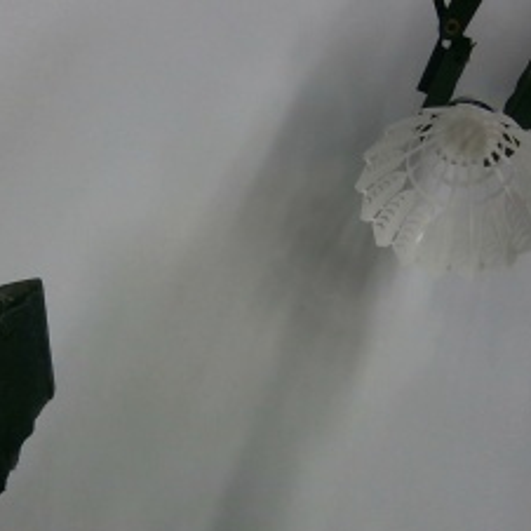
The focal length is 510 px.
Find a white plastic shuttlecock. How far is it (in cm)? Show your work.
Position in the image: (459, 182)
Edge pixels: (458, 104), (458, 269)
Size in pixels = 269 - 104 = 165 px
Actual size ≈ 6.5 cm
Depth = focal length * actual size / size in pixels = 510 * 6.5 / 165 = 20.1 cm
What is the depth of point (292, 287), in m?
0.275
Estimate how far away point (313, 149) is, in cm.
31.9
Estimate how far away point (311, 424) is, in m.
0.241
